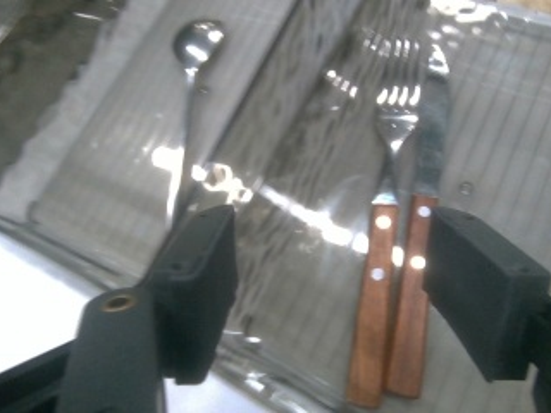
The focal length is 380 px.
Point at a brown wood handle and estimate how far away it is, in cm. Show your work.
Position in the image: (365, 389)
Endpoints: (359, 303), (388, 307)
Size in the image = sqrt((388 - 359)^2 + (307 - 303)^2) = 29 px
Real size ≈ 1.4 cm
Depth = focal length * real size / size in the image = 380 * 1.4 / 29 = 18.3 cm
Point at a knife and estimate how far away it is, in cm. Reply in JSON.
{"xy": [405, 367], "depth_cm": 17.2}
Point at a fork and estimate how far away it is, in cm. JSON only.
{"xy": [398, 98], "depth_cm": 23.2}
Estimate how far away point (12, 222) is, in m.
0.25
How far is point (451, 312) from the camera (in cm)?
8.7
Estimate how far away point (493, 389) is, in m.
0.17
